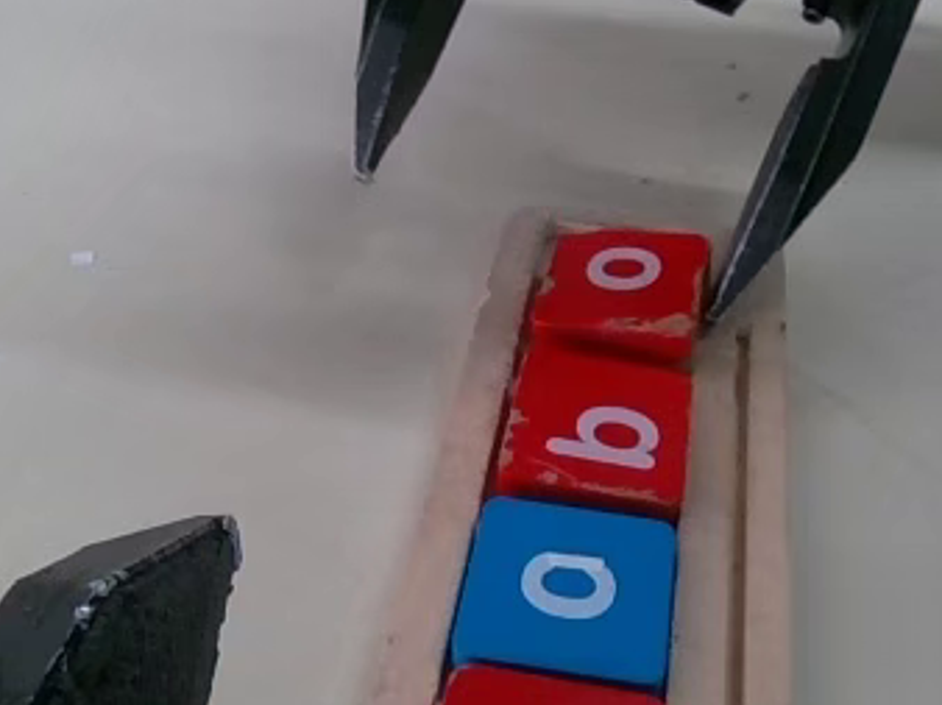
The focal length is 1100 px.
farther from camera: the topmost red tile @ (620, 291) or the blue tile @ (564, 583)?
topmost red tile
I'd like to know the width of the topmost red tile @ (620, 291). [inches]
1.2
The blue tile @ (564, 583) width (inches)?
1.2
how far apart the blue tile @ (564, 583) and the topmost red tile @ (620, 291)
[inches]
2.7
